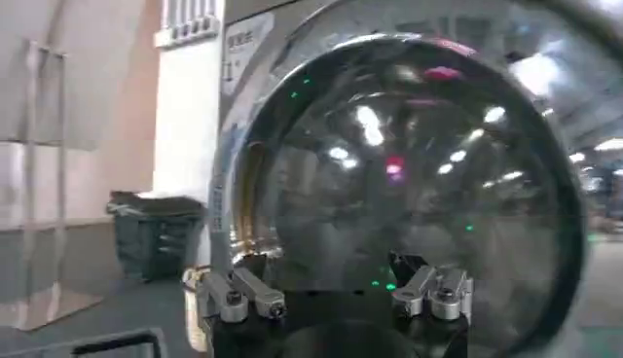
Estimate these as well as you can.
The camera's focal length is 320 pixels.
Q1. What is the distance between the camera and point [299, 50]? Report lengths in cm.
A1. 44.1cm

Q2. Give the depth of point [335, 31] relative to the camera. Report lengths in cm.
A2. 40.9cm

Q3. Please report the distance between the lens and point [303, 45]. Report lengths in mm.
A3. 438mm

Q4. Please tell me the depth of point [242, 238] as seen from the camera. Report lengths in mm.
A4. 499mm

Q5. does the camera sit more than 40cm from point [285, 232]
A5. Yes

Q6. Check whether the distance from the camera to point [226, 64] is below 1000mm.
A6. Yes

